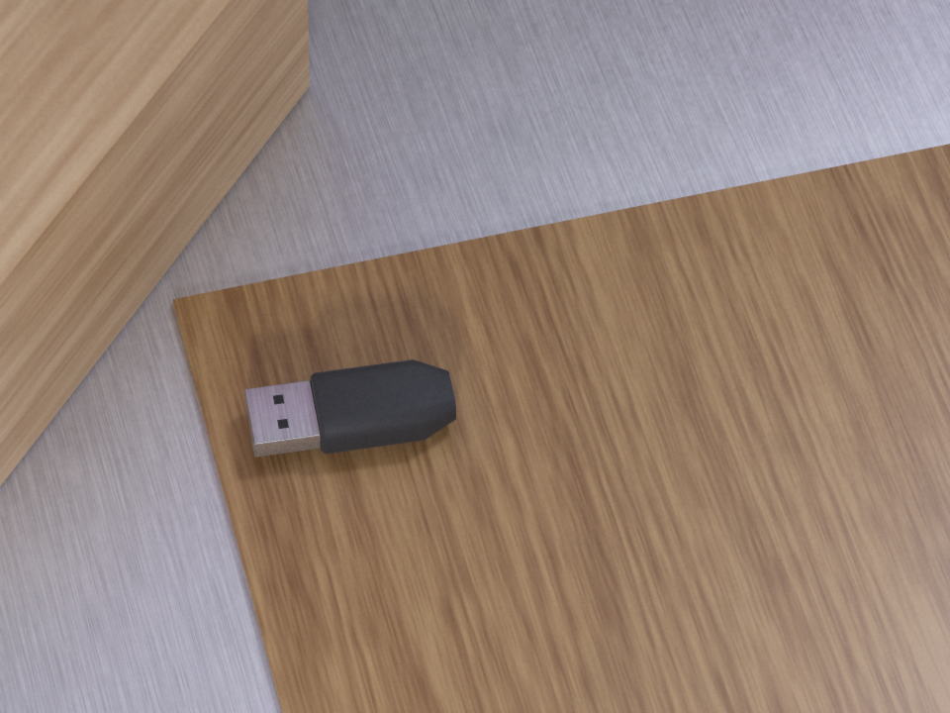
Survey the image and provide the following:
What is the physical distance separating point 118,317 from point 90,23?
0.055m

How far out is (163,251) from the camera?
1.969 ft

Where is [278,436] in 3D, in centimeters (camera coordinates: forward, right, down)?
(57.6, -3.5, 1.4)

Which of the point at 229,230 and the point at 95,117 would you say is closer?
the point at 95,117

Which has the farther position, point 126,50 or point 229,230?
point 229,230

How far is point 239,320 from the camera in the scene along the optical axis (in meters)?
0.599

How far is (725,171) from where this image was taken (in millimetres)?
624

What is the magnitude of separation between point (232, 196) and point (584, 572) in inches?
4.14

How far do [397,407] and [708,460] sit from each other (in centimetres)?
5.7

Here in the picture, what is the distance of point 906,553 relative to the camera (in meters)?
0.574

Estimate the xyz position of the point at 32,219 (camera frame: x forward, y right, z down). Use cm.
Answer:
(54.8, -7.4, -2.3)

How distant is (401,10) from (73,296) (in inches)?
4.29

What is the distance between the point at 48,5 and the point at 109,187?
0.036 metres

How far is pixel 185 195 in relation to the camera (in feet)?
1.962

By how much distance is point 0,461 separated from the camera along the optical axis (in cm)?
57.3

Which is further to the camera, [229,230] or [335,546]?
[229,230]

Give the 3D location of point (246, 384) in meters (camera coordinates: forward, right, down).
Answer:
(0.591, -0.041, 0.005)

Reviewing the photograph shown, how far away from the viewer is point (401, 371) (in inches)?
22.90

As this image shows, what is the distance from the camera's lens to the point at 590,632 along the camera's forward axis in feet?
1.847

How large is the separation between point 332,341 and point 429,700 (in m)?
0.077

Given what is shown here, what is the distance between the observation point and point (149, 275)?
59.9cm
